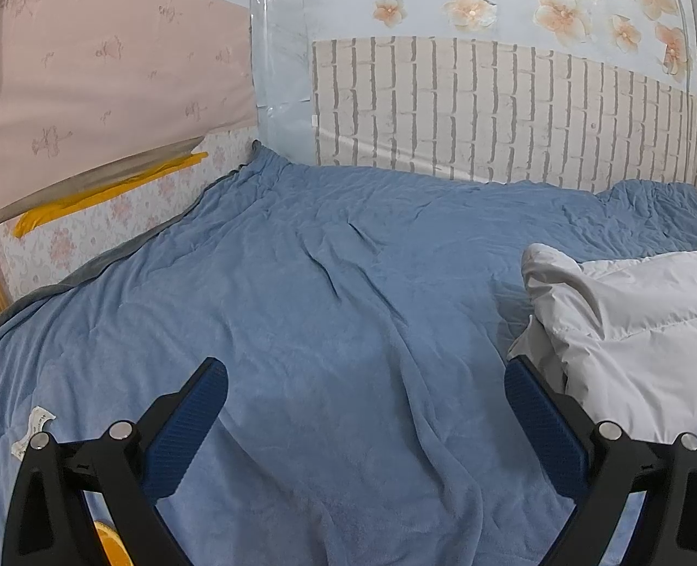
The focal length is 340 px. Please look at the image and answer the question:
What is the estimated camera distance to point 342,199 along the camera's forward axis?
1.007 metres

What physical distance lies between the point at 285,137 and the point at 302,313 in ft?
3.762

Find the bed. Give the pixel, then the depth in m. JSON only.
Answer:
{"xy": [310, 300], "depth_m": 0.580}

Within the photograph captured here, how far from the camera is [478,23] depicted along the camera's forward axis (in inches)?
38.91

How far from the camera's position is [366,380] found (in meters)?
0.417

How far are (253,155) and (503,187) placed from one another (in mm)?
1025

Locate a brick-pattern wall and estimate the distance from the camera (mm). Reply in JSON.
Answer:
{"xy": [501, 104], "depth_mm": 1133}

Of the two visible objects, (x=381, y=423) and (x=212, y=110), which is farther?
(x=212, y=110)

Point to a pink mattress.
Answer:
[92,71]

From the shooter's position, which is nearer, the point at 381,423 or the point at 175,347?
the point at 381,423

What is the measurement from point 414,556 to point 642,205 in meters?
1.444

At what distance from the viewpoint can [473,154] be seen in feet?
4.151

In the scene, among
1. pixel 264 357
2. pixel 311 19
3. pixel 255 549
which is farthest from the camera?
pixel 311 19

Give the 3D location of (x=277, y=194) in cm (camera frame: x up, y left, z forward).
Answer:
(30.3, 24.8, 112.2)

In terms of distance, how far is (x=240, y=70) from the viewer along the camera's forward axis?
1140 mm

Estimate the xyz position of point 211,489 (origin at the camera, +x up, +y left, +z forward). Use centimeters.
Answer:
(-21.0, 14.1, 27.5)

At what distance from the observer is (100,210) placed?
699 mm

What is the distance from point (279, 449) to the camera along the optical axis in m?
0.329

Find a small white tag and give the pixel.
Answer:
(32,431)

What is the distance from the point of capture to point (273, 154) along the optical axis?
1364mm

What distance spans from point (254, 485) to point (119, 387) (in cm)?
27.1
